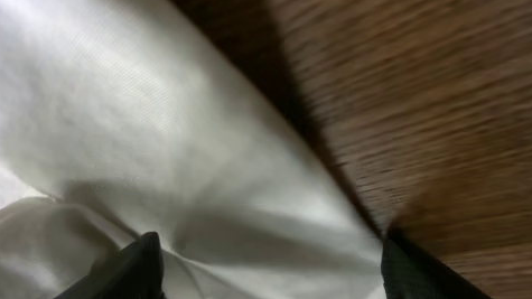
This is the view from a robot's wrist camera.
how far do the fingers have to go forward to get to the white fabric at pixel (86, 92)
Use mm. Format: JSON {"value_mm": 18}
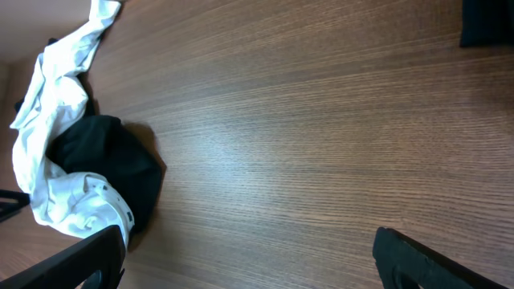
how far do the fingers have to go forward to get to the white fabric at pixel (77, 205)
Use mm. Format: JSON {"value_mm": 214}
